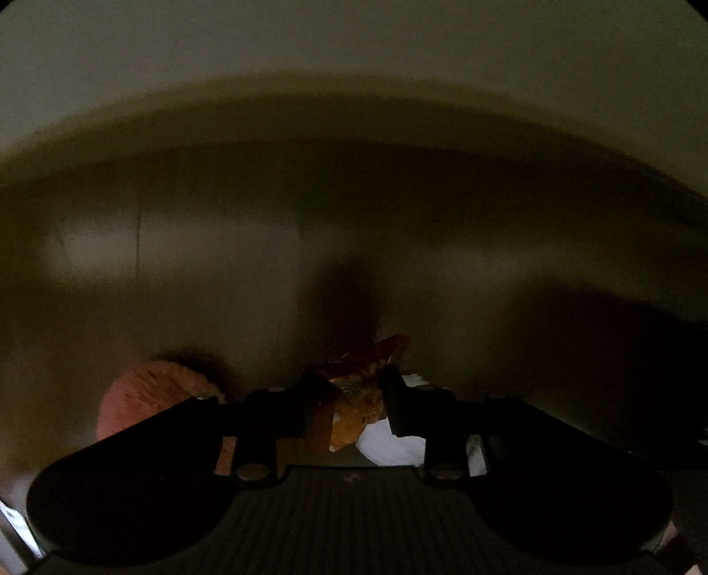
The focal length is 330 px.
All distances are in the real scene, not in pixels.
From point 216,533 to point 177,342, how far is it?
0.23 meters

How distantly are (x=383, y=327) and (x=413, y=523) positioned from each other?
0.18 metres

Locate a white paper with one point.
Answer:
(390, 442)

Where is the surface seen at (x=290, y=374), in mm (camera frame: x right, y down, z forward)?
(-48, 57, 235)

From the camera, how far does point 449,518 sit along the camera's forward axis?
0.152 ft

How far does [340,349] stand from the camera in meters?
0.23

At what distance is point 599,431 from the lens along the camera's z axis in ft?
0.74

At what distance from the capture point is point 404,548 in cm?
4.1

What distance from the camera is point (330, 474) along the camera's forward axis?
0.06m

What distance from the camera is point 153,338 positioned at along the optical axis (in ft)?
0.78

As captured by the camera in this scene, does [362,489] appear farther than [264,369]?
No

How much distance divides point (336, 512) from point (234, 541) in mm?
19

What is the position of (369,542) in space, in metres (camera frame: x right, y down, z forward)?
(0.002, 0.039, 0.042)

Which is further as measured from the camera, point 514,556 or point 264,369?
point 264,369

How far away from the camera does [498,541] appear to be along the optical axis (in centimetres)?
4.0

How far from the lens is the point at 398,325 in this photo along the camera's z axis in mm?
226
